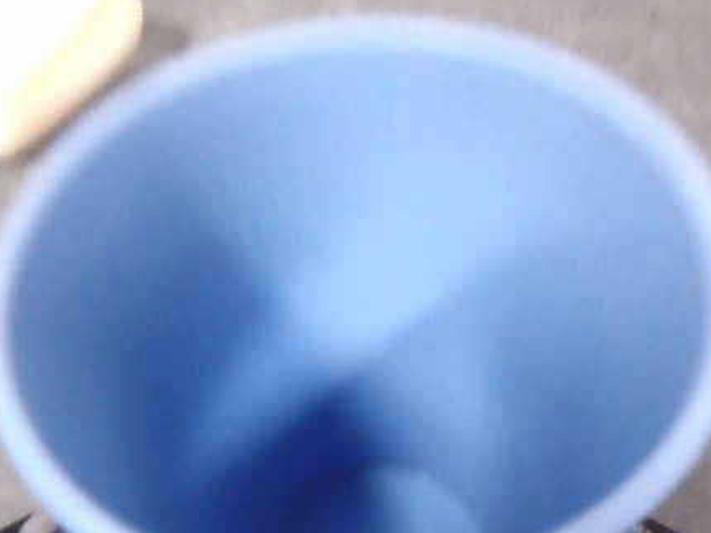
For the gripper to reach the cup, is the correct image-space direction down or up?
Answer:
up
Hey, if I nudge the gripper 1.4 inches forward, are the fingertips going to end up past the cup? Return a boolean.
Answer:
True
